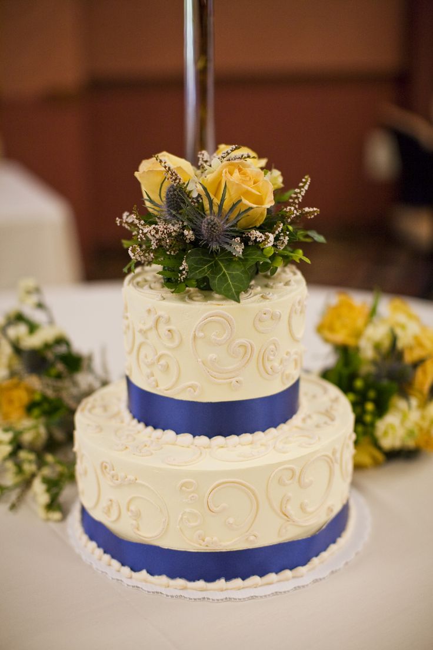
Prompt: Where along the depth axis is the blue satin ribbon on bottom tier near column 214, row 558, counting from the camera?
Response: 95.0 centimeters

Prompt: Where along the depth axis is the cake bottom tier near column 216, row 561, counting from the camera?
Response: 95.1 centimeters

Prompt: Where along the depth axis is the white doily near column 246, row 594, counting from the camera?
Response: 93.7 centimeters

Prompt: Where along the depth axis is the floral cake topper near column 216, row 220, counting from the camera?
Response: 90.6 centimeters

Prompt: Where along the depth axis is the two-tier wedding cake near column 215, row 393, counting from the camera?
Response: 94.7 centimeters

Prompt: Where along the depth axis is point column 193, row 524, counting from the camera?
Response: 94.1 centimeters

